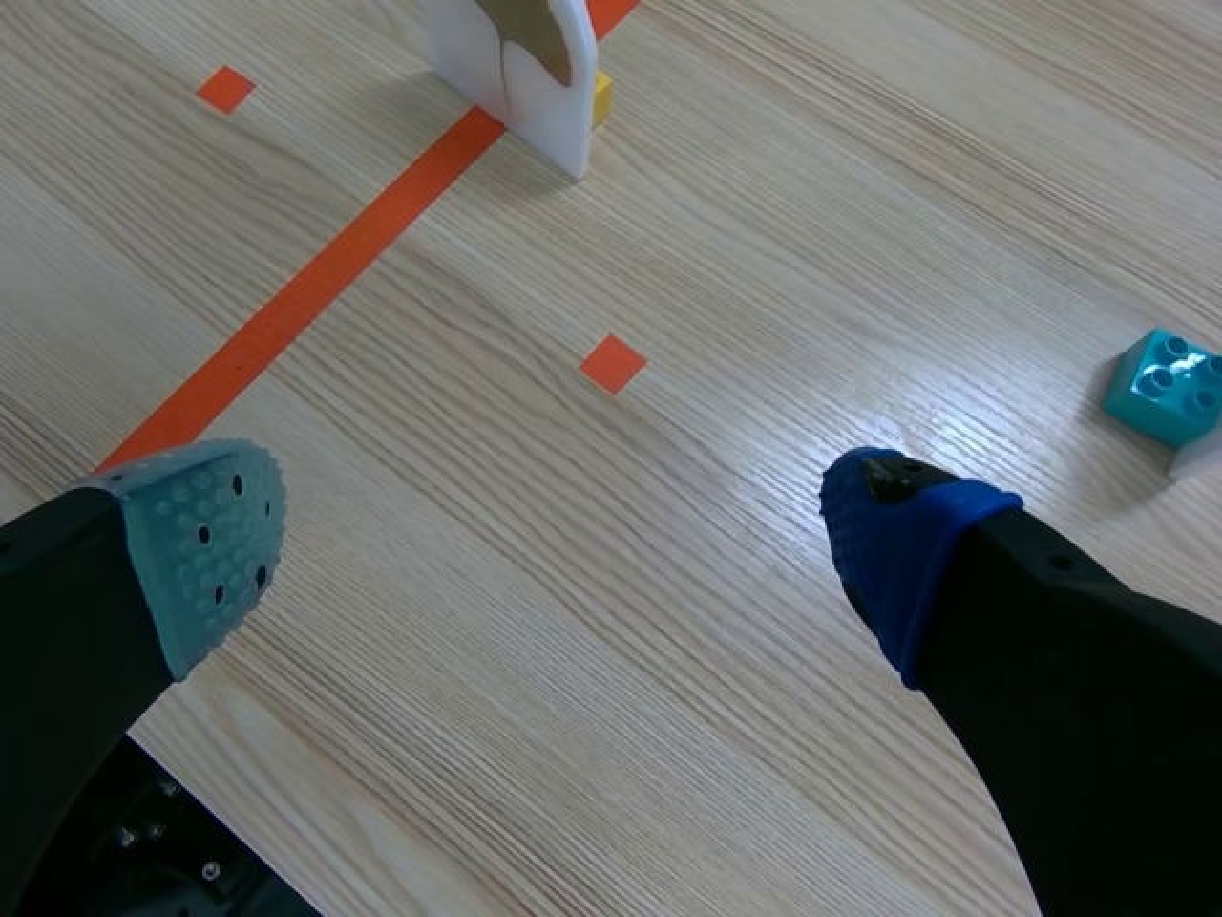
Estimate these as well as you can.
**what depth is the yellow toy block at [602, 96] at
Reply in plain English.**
About 32.6cm from the camera.

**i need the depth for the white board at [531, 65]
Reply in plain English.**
Looks like 28.8cm.

